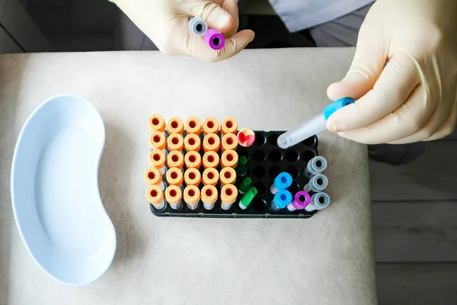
(1) how far away is the clear plastic test tube at x=311, y=125 from the camera in this shot
In millimetres, please. No need to be exact. Digits only.
Solution: 692
(2) camera to the white kidney dish at x=62, y=191 distance pls
In millimetres, please. No need to be exact. Digits only.
Solution: 753
(3) Give me the depth of the black test tube rack at x=260, y=179. In millimetres, please. No need to be exact. Digits only.
Solution: 744
